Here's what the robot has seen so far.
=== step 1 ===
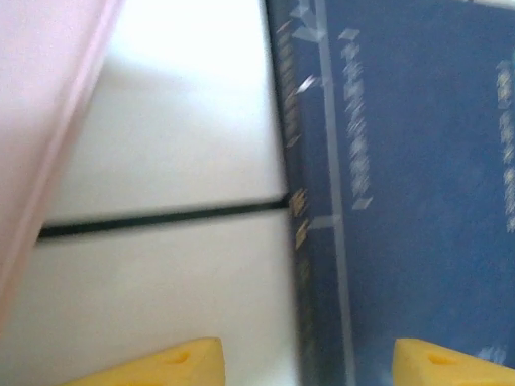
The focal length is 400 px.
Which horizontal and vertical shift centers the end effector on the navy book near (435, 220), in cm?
Shift 3.8 cm right and 1.7 cm up.

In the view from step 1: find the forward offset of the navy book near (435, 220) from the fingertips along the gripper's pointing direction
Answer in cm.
The navy book near (435, 220): 3.7 cm.

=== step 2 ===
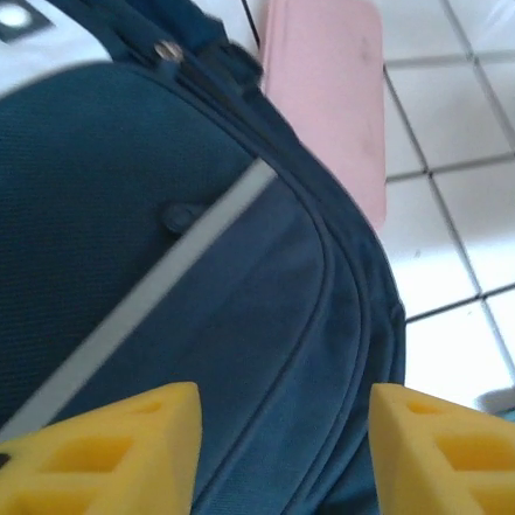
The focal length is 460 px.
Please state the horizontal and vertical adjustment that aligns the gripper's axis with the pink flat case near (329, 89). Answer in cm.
3.3 cm right and 2.3 cm up, roughly.

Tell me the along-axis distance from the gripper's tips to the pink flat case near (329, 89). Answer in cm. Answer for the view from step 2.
26.0 cm in the pointing direction.

